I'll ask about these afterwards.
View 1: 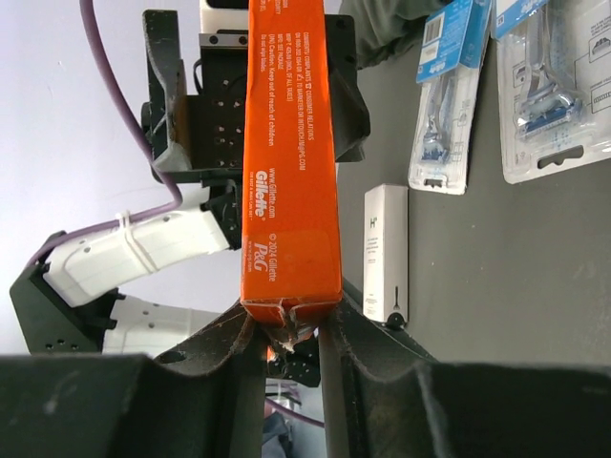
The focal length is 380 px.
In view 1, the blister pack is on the right.
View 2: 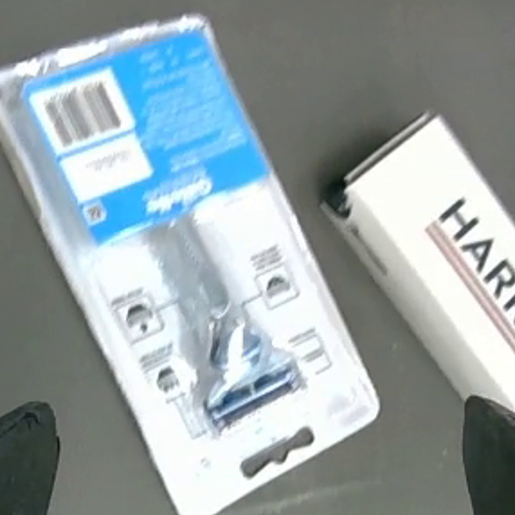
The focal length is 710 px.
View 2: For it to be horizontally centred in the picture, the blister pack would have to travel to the right.
